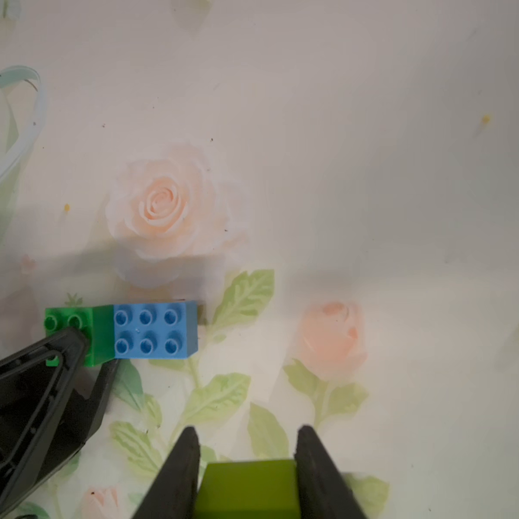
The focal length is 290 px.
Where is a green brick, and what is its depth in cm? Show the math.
Position in the image: (247, 489)
Edges: (200, 489), (297, 489)
Size in the image = 297 - 200 = 97 px
Actual size ~ 2.5 cm
Depth = focal length * actual size / size in the image = 290 * 2.5 / 97 = 7.5 cm
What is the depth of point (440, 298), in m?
0.174
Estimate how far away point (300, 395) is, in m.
0.194
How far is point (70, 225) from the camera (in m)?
0.241
